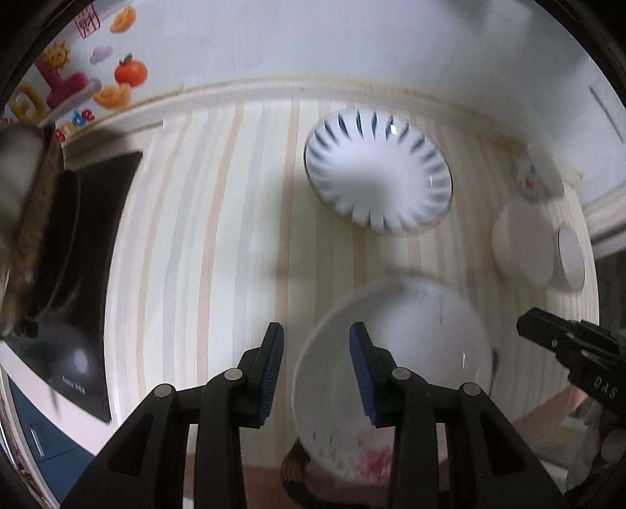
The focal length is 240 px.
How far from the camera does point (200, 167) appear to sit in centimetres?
28.7

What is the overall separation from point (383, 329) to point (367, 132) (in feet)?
0.903

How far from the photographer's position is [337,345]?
218 millimetres

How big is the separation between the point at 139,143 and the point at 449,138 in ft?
1.790

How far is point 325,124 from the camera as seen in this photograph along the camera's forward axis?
0.969 ft

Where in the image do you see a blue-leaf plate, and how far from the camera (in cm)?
(377, 176), 29.6 cm

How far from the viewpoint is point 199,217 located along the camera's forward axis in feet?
0.885

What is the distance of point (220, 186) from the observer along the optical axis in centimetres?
28.1

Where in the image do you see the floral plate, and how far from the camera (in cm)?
(411, 352), 23.6 cm

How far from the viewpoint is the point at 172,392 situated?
63 millimetres

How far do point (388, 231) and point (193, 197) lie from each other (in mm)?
252

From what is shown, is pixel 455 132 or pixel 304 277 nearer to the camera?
pixel 304 277

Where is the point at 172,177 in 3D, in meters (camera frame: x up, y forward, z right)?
(0.124, 0.282, -0.202)

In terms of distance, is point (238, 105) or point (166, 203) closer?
point (166, 203)

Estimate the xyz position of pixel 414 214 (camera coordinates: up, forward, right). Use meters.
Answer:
(0.066, 0.288, 0.130)

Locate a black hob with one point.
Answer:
(98, 235)

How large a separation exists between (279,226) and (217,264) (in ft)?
0.275

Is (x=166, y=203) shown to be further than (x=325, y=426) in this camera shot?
Yes

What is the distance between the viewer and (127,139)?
0.979ft

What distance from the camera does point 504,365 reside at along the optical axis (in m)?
0.246
